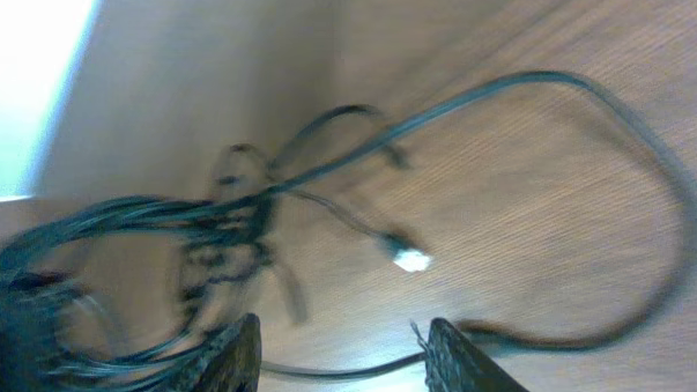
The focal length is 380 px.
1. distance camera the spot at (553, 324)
The spot at (553, 324) sits about 21.1 cm away.
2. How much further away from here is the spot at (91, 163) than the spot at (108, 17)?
The spot at (91, 163) sits 9.4 cm further back.
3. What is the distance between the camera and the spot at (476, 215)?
Its depth is about 22.8 cm.
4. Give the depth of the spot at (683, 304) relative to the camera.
Roughly 17.5 cm.
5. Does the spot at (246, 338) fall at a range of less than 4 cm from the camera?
no
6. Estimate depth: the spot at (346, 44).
Maybe 26.7 cm.
